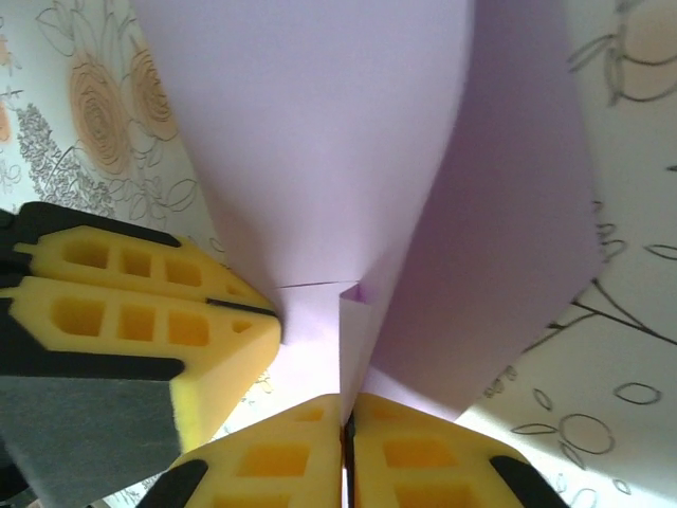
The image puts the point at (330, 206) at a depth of 98 mm.
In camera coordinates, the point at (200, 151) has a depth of 119 mm.
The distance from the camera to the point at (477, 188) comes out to 75 mm.
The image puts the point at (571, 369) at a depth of 77 mm.
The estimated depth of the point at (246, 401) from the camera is 153 mm.
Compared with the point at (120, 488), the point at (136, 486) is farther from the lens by 179 mm.
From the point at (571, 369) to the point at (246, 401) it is 114 mm.
